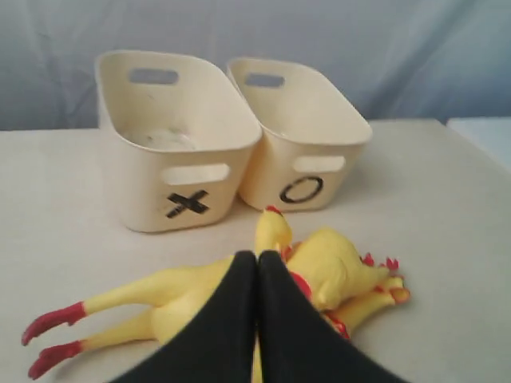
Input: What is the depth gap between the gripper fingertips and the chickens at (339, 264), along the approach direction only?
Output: around 23.0cm
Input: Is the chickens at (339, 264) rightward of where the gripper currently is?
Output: yes
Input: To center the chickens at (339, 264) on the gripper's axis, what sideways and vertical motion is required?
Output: right: 8.2cm, then down: 14.7cm
